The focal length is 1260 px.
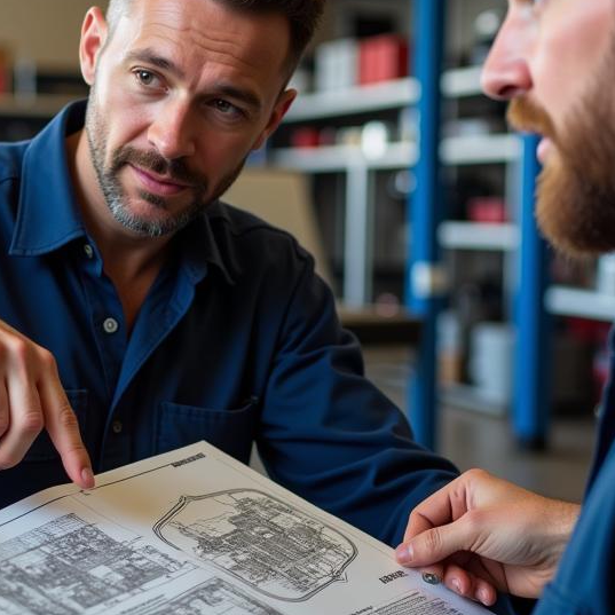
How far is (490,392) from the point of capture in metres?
7.09

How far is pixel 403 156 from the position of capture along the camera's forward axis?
7.63 meters

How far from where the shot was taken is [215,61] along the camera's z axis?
4.81 feet

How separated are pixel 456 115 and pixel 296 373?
6396 mm

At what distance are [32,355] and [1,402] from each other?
0.05m

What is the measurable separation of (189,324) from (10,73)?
8.43m

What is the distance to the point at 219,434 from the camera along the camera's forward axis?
1.49m

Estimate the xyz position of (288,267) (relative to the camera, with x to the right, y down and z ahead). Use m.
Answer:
(-0.03, -0.05, 1.61)

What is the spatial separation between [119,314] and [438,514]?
0.46 meters

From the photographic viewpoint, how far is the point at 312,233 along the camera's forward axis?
12.2 feet

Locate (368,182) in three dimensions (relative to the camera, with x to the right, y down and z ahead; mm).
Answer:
(392, -809, 8204)

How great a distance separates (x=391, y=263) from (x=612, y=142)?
25.6ft

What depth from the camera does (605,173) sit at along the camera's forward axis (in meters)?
0.81

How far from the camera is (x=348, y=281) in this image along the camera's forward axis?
28.3 ft

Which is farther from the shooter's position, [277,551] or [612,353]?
[277,551]

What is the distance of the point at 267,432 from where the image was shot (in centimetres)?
155

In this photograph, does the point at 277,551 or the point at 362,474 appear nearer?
the point at 277,551

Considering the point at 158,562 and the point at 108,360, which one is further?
the point at 108,360

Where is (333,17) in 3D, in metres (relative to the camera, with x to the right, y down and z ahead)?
(0.22, -2.46, 10.72)

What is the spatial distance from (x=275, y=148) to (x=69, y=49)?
8.61 feet

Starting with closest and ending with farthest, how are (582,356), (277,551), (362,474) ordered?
(277,551) < (362,474) < (582,356)

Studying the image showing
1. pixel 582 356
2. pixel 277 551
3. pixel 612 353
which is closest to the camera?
pixel 612 353

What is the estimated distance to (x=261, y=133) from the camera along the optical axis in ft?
5.23
